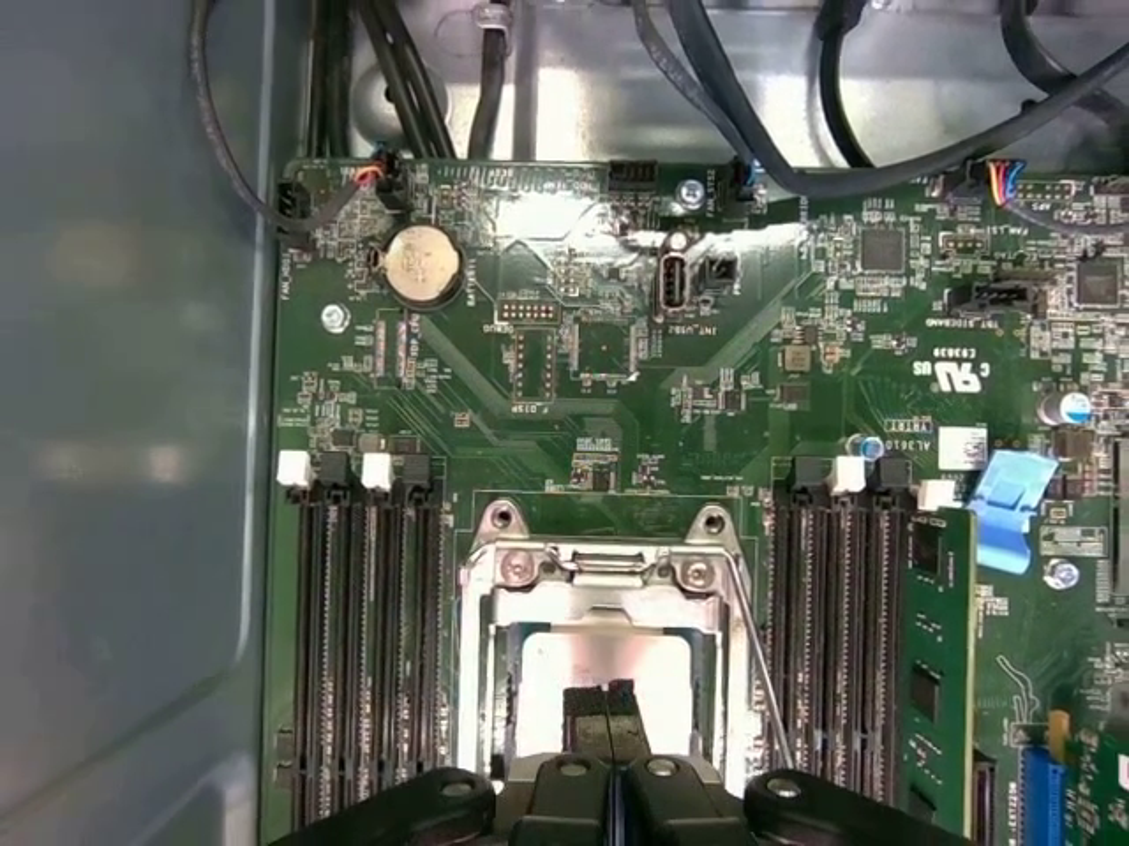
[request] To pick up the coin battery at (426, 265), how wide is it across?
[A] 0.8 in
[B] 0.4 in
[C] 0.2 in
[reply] A
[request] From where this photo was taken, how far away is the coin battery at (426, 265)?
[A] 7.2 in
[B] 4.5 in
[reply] A
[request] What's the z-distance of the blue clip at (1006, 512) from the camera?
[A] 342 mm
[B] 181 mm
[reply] B
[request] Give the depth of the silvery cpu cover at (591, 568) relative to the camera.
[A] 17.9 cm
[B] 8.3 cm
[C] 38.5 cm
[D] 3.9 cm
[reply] A
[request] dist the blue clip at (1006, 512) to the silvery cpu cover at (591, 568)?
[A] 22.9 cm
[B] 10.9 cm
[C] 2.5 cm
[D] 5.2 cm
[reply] B
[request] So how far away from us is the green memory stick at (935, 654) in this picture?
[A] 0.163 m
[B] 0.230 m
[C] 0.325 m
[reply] A
